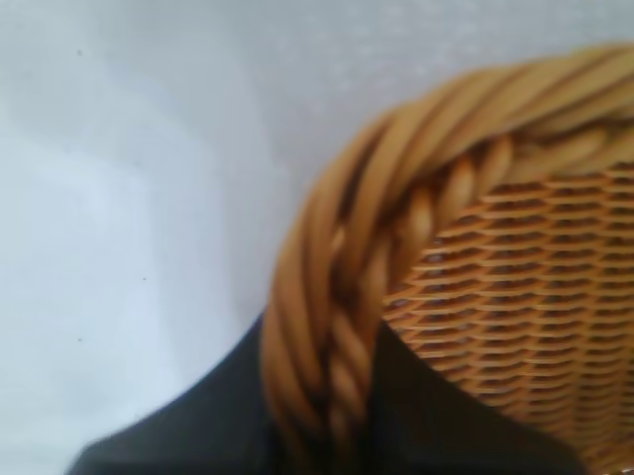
Prompt: camera to the spot at (x=158, y=165) distance pls
Response: Around 147 millimeters.

Prompt: Please report the distance between the lens and the spot at (x=298, y=87).
Response: Around 149 millimeters.

Prompt: ok so the spot at (x=138, y=75) and the spot at (x=604, y=207), which one is further away from the camera in this shot
Response: The spot at (x=604, y=207).

Prompt: Quick check: how far is the spot at (x=138, y=75) from the spot at (x=604, y=207)?
Response: Around 143 millimeters.

Prompt: Could you estimate how far the spot at (x=416, y=332) is from the camera?
Response: Around 160 millimeters.

Prompt: What's the camera's distance to the spot at (x=238, y=254)?
Response: Around 161 millimeters.

Prompt: How far is the spot at (x=204, y=193) from me, looking through this camera?
Response: Around 152 millimeters.

